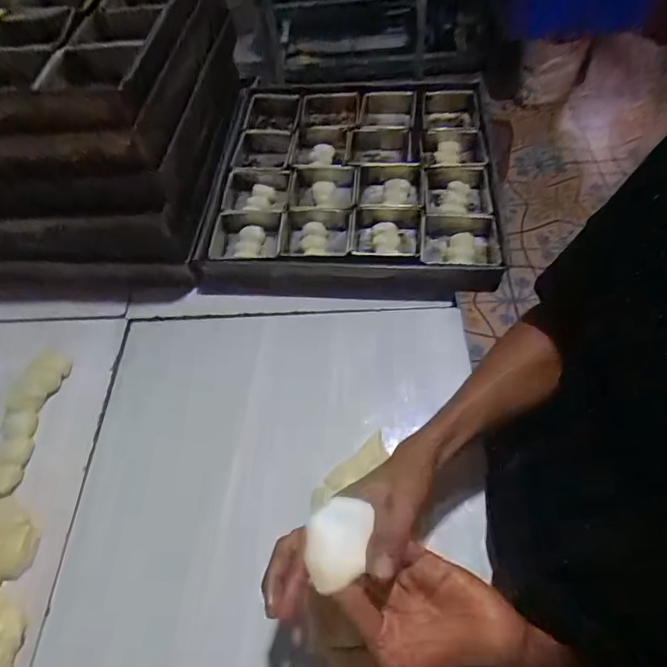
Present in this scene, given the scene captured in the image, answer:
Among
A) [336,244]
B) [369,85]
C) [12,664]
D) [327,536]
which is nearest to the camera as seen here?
[327,536]

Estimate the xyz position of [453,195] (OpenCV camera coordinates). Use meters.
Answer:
(0.205, -0.235, 0.753)

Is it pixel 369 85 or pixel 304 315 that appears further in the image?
pixel 369 85

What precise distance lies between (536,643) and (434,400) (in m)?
0.372

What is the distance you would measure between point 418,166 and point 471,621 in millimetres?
657

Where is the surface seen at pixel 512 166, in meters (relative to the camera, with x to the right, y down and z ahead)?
(0.903, -0.843, 2.234)

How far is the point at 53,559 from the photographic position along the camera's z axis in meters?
0.522

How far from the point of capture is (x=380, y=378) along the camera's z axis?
0.650m

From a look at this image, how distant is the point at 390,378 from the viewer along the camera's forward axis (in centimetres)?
64.8

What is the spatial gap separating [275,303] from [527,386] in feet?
1.302

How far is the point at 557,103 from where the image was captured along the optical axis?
7.765 ft

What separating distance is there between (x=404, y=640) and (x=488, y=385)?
21.6 centimetres

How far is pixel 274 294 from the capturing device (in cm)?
67.6

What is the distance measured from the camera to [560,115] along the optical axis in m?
2.330

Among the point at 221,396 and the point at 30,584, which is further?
the point at 221,396

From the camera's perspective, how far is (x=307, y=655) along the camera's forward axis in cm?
43.7

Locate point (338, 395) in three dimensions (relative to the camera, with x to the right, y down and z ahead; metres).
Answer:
(0.008, 0.093, 0.661)

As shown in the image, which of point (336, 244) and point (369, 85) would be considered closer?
point (336, 244)

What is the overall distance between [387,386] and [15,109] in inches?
22.02

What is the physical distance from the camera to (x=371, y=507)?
312 mm

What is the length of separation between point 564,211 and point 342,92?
1624 millimetres

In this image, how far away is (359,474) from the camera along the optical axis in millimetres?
530

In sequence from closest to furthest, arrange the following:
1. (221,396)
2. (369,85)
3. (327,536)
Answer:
(327,536)
(221,396)
(369,85)
